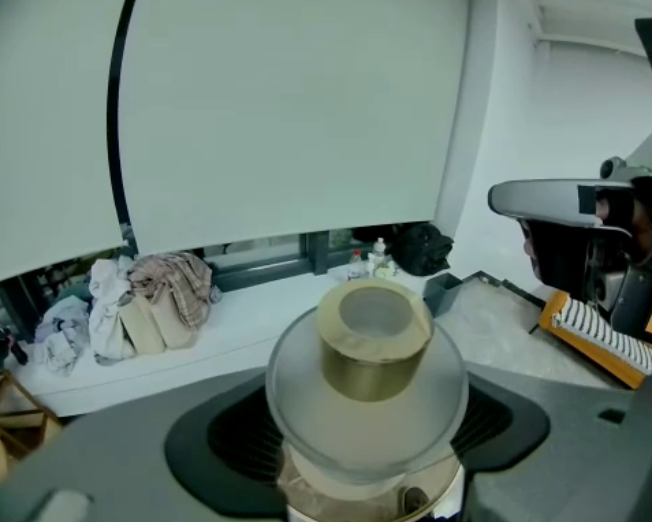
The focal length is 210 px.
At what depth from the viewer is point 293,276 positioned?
1.176 meters

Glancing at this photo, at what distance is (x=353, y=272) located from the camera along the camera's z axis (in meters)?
1.036

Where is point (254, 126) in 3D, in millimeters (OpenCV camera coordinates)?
(-280, -498, 698)

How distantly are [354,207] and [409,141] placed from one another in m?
0.497

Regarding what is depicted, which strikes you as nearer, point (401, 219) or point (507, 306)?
point (401, 219)

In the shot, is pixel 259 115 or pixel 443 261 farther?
pixel 443 261

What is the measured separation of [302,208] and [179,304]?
622 mm

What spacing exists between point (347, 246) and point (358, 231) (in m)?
0.179

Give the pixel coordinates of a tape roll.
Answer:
(365, 369)

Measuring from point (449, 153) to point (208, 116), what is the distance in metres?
1.385

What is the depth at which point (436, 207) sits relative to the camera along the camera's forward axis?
1.346 meters

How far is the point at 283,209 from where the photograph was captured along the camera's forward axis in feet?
2.955

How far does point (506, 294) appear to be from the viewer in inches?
63.73

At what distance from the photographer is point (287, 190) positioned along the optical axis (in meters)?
0.870

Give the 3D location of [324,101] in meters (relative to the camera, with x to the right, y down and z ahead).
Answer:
(-0.029, -0.659, 0.745)

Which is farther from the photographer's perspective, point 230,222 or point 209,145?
point 230,222

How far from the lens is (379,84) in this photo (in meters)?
0.781

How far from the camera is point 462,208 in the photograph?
3.901ft
